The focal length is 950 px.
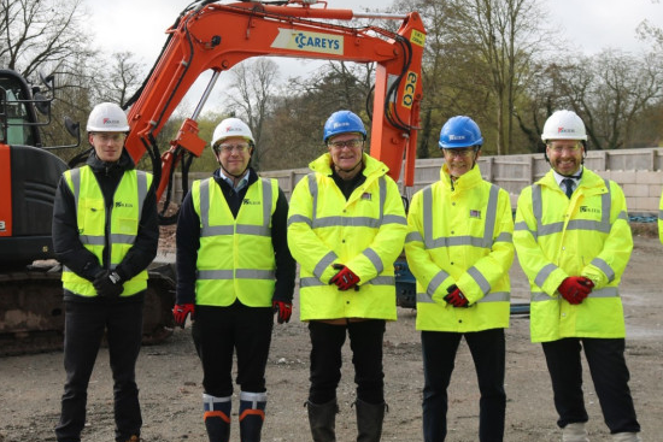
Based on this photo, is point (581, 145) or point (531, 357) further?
point (531, 357)

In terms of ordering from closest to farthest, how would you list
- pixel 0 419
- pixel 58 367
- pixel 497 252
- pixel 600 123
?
pixel 497 252
pixel 0 419
pixel 58 367
pixel 600 123

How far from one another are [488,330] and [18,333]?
5447mm

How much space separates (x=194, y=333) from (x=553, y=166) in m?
2.22

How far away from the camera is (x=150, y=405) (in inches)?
274

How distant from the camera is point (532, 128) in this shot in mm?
38926

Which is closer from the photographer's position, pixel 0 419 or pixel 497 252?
pixel 497 252

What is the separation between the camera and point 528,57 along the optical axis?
113 ft

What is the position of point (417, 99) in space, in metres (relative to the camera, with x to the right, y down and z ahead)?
(1.02, -1.44, 11.17)

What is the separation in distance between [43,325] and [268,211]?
460 cm

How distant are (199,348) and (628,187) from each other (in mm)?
21063

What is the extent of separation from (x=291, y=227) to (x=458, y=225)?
0.90 meters

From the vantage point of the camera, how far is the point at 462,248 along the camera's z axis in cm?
509

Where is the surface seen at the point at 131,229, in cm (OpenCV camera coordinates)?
(-112, 5, 532)

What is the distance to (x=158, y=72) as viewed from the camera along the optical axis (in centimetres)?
961

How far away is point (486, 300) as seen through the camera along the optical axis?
197 inches

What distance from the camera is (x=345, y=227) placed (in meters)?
5.08

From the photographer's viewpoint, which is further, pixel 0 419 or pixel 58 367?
pixel 58 367

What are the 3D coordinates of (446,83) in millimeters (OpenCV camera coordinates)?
(4204, -5023, 34472)

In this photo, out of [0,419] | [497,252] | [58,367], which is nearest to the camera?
[497,252]

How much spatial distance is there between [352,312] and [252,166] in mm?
1131

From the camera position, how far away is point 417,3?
124 feet

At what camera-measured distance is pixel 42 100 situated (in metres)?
8.68
